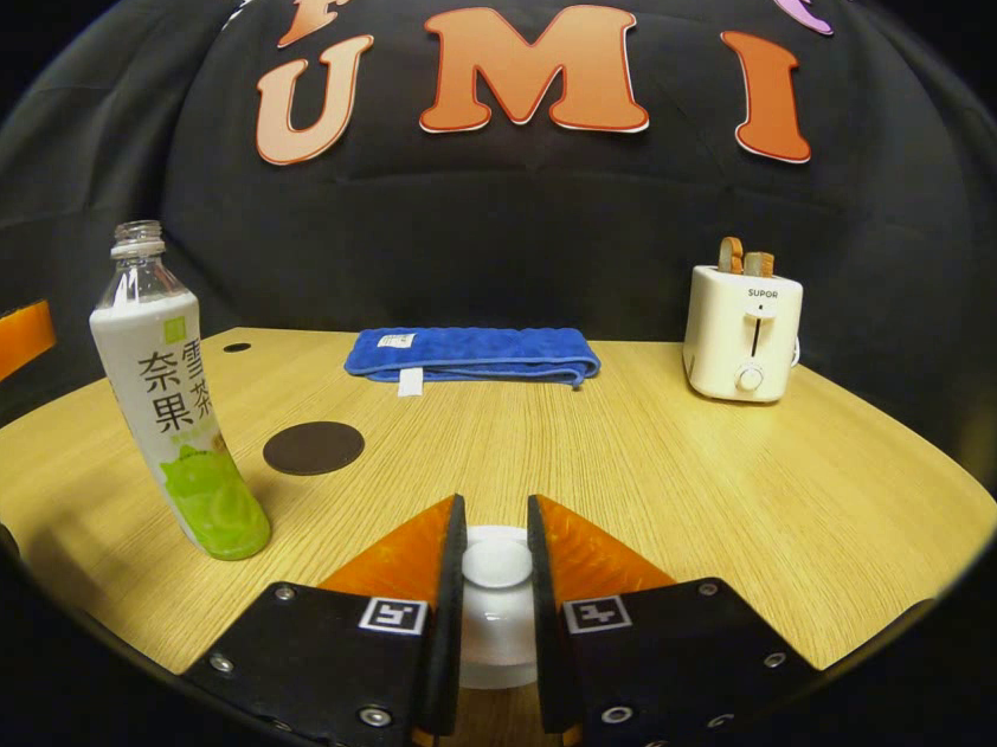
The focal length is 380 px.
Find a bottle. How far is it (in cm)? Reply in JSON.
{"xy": [174, 404], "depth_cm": 12.8}
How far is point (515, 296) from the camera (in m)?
0.700
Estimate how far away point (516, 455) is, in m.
0.333
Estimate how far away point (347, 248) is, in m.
0.714
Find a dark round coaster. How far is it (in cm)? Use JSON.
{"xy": [312, 448], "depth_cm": 32.5}
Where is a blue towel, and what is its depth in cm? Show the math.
Position in the image: (458, 353)
Endpoints: (353, 350), (597, 359)
Apparent span = √((597 − 353)² + (359 − 350)²) = 244 px
Physical span ≈ 39.1 cm
Depth = focal length × physical span ÷ apparent span = 380 × 39.1 ÷ 244 = 60.9 cm
